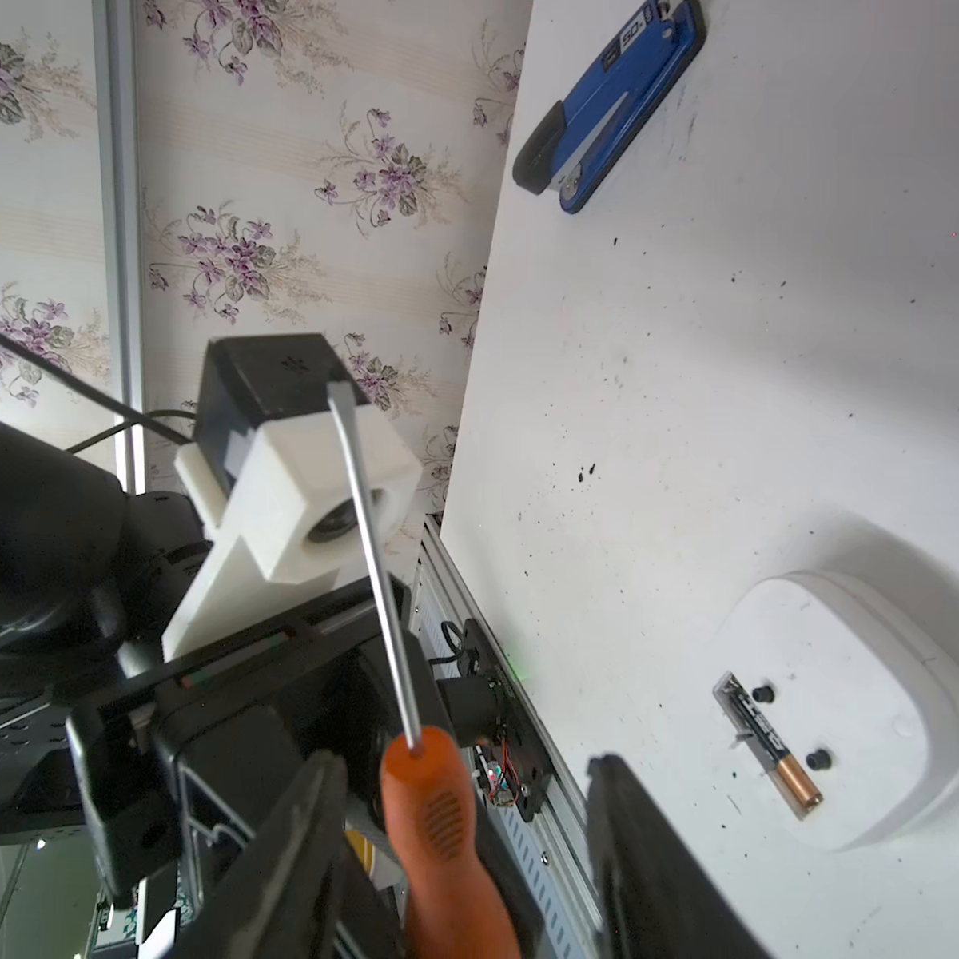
1. Tool tip moves 0.19 metres along its heading. Still short of the battery near <771, 747> afterwards?
a. Yes
b. No
b
2. Which side would I find the battery near <771, 747> on relative to my fingers, left or right?
a. left
b. right
b
3. Is the blue stapler near <614, 98> positioned to the left or right of the gripper in this frame?
a. right
b. left
a
4. how far is the hand from the orange screwdriver near <440, 832> at the finger tips
0.018 metres.
5. Would you say the end effector should go up or down, in its camera view, to point directly at the blue stapler near <614, 98>?
a. down
b. up
b
